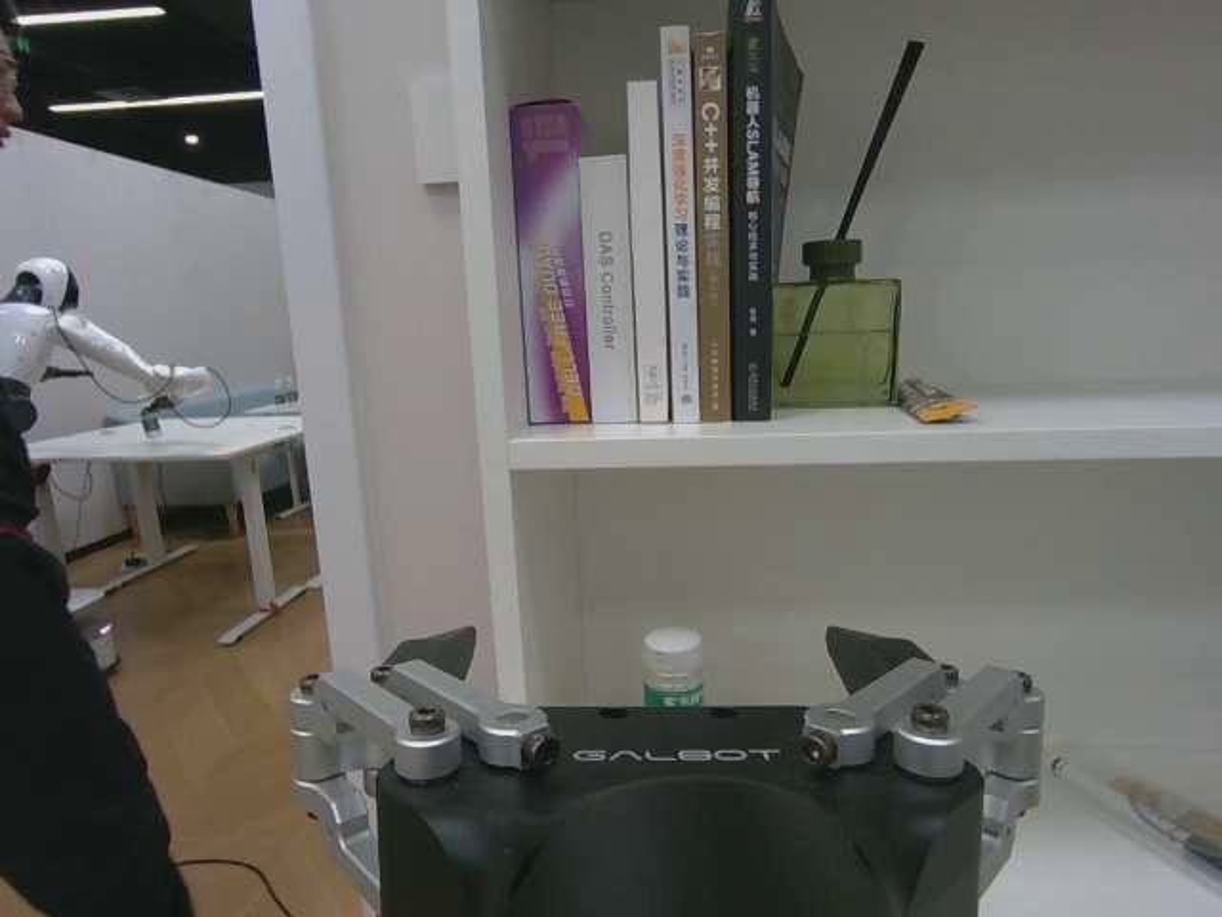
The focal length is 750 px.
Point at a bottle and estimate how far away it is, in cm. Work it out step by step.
Location: (673, 654)
Edges: (644, 666), (701, 666)
Span in pixels = 701 − 644 = 57 px
Real span ≈ 3.8 cm
Distance = focal length × real span / span in pixels = 750 × 3.8 / 57 = 50.0 cm
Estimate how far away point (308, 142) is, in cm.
66.2
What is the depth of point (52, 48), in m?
4.925
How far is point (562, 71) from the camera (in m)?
0.622
